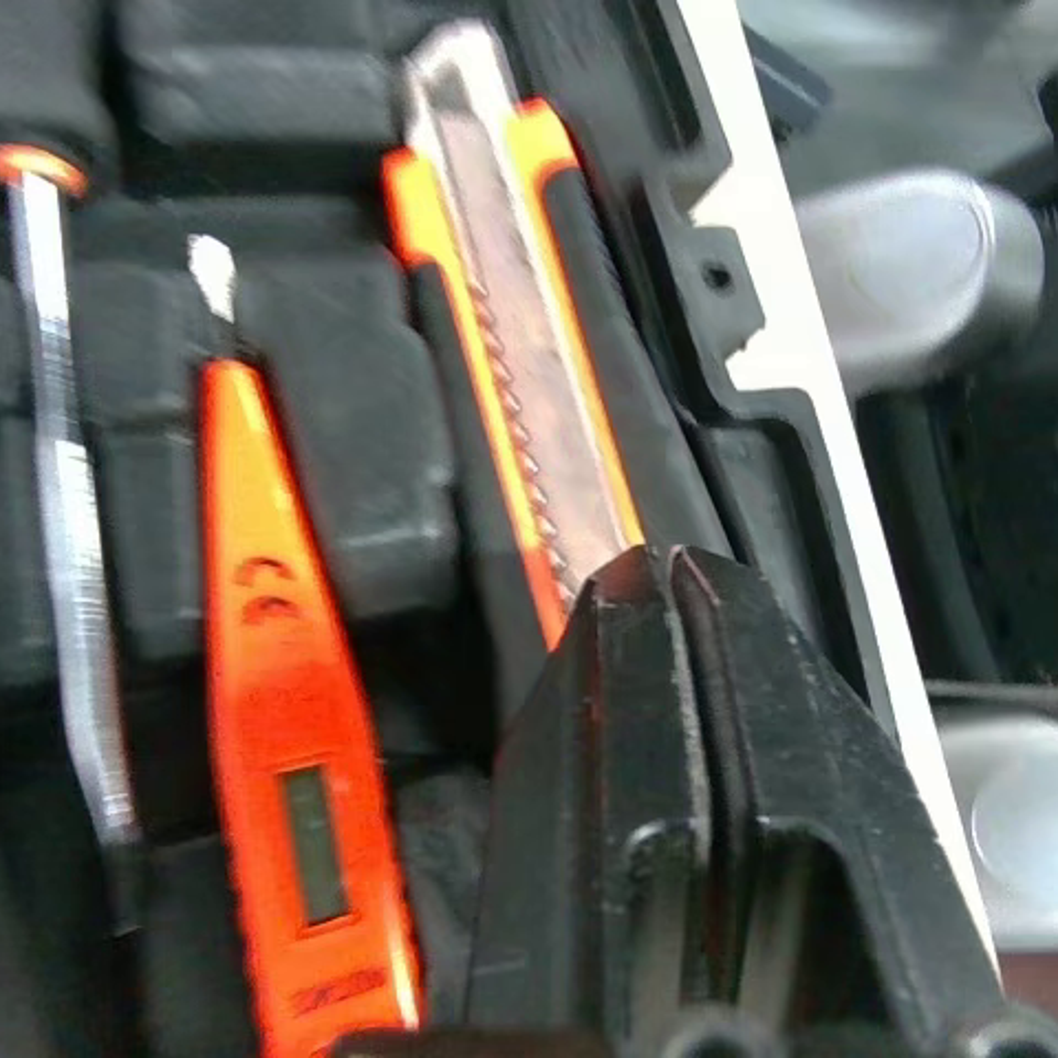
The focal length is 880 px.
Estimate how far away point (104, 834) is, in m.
0.09
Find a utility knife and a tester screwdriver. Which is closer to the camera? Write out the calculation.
Utility knife: pixel (521, 378), depth ≈ 12.7 cm
Tester screwdriver: pixel (285, 730), depth ≈ 10.1 cm
Depths: 10.1 < 12.7
Answer: tester screwdriver
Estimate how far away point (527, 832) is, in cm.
6.1
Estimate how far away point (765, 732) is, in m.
0.07
